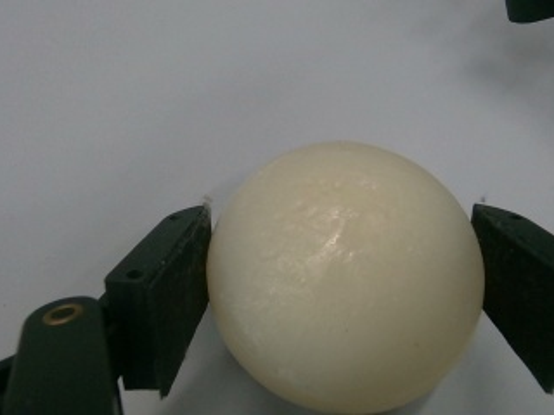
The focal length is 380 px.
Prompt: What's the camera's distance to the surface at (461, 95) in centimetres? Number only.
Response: 15.2

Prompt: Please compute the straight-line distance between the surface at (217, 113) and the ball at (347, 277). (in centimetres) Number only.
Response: 10.1

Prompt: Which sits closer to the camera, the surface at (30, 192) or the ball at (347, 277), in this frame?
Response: ball at (347, 277)

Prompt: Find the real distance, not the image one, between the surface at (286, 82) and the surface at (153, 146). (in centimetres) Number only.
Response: 5.9

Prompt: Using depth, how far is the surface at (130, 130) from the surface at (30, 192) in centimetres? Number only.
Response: 4.0

